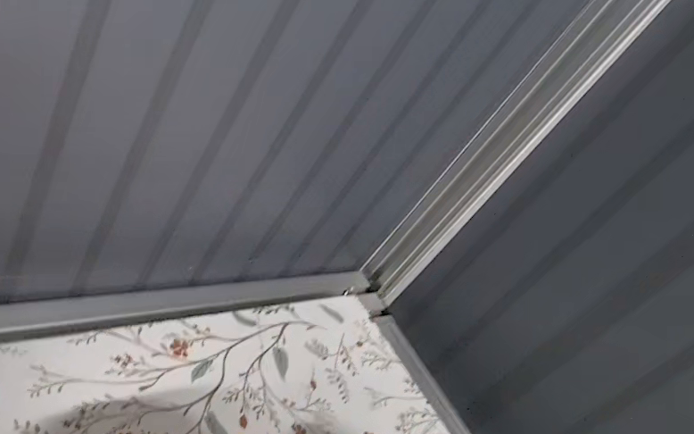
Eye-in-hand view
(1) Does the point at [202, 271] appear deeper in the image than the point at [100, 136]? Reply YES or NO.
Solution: YES.
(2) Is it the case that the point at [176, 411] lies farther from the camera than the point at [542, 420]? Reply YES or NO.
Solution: NO.
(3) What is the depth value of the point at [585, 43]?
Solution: 0.583 m.
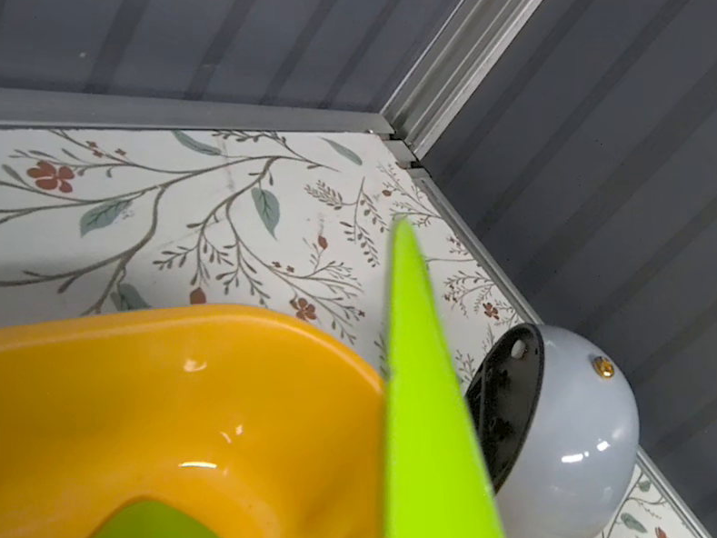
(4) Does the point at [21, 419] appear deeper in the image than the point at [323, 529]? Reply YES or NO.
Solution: NO.
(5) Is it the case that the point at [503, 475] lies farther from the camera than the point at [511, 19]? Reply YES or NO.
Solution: NO.
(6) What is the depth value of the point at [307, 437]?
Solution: 0.211 m.
